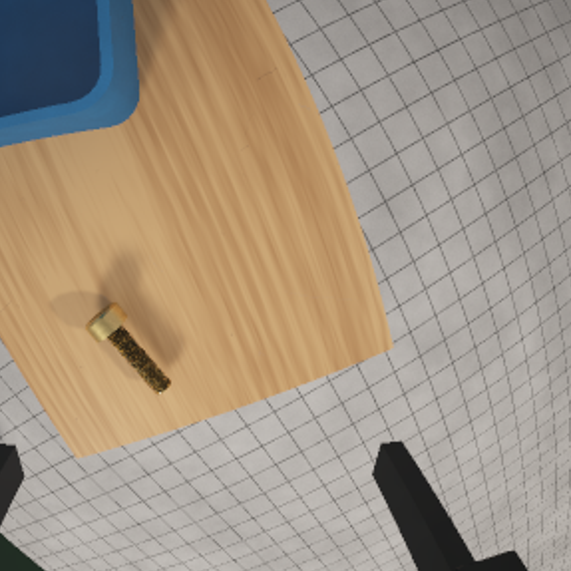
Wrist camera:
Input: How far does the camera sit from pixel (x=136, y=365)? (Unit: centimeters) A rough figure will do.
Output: Looks like 21 cm.
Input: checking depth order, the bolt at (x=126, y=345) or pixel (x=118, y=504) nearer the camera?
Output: The closer one is the bolt at (x=126, y=345).
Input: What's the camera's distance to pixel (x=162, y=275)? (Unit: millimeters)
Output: Estimated at 220 mm.
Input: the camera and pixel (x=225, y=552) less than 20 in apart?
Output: Yep
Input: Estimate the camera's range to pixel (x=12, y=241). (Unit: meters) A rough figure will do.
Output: Depth: 0.20 m.
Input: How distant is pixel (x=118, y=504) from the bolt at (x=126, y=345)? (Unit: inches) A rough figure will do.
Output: Straight line: 6 in.
